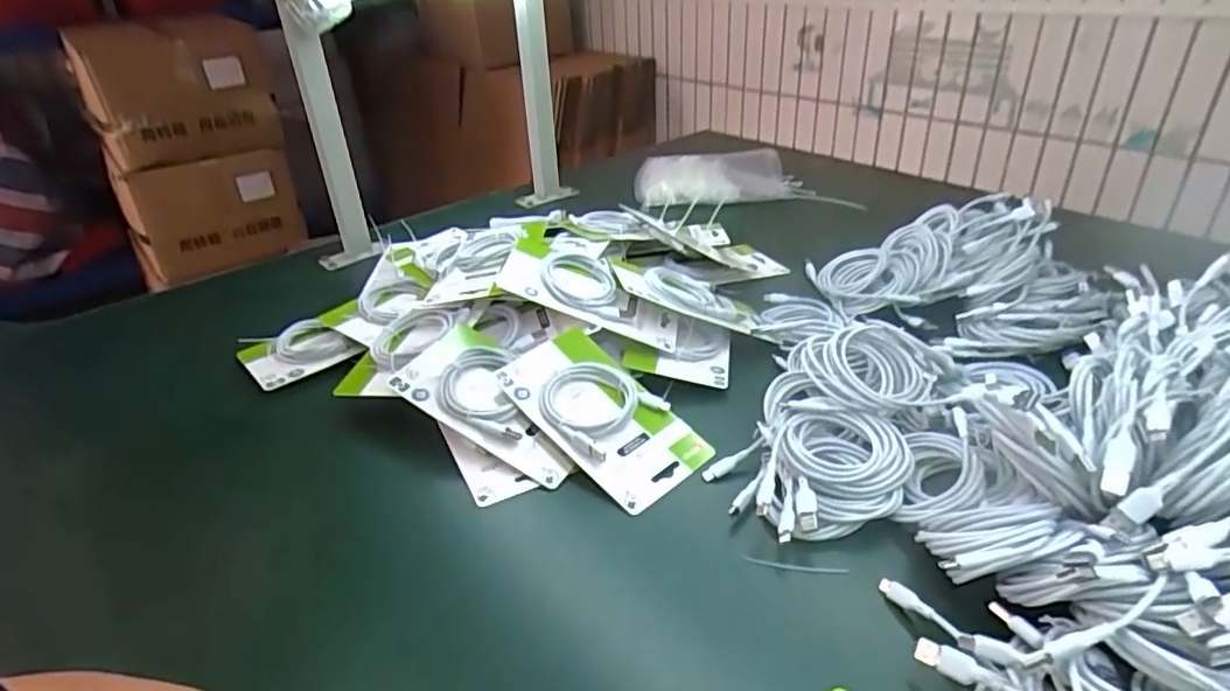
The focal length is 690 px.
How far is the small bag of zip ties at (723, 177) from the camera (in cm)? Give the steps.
Opposite edges: (634, 189), (790, 177)
Real size ≈ 25.0 cm
Size in pixels = sqrt((790 - 634)^2 + (189 - 177)^2) = 156 px
Distance from the camera = focal length * real size / size in pixels = 690 * 25.0 / 156 = 110.6 cm
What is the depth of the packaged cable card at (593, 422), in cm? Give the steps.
Opposite edges: (530, 349), (676, 486)
Real size ≈ 17.3 cm
Size in pixels = sqrt((676 - 530)^2 + (486 - 349)^2) = 200 px
Distance from the camera = focal length * real size / size in pixels = 690 * 17.3 / 200 = 59.7 cm
